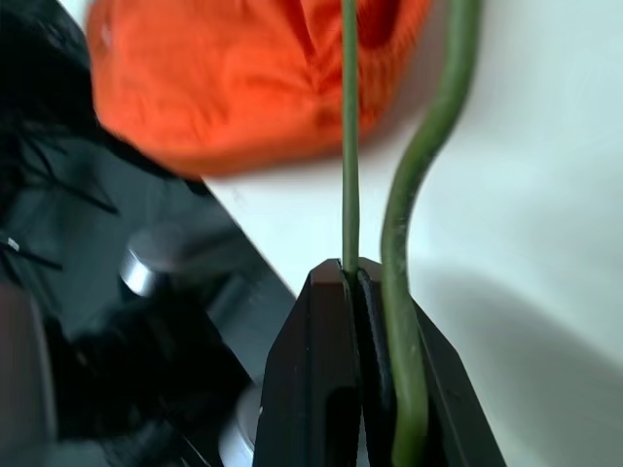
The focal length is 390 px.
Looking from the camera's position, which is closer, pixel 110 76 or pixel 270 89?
pixel 270 89

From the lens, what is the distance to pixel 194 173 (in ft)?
0.690

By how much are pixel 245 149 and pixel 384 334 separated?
134 mm

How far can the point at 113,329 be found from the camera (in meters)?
0.317

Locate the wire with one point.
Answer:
[349,146]

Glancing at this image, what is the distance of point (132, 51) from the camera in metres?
0.236

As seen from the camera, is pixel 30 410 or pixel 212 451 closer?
pixel 30 410

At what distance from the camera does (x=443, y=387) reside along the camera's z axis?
60mm

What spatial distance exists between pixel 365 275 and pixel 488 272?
67mm

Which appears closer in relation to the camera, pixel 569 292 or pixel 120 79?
pixel 569 292

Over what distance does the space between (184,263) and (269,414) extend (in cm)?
37.5

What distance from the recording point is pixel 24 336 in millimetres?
238

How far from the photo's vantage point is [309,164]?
170mm

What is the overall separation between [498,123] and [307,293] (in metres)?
0.098

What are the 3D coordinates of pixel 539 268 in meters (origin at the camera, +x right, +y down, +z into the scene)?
(0.071, 0.011, 0.116)

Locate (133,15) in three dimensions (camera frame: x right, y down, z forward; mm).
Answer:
(-111, -141, 243)

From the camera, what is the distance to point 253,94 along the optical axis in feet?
0.588

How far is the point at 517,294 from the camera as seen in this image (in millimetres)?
118
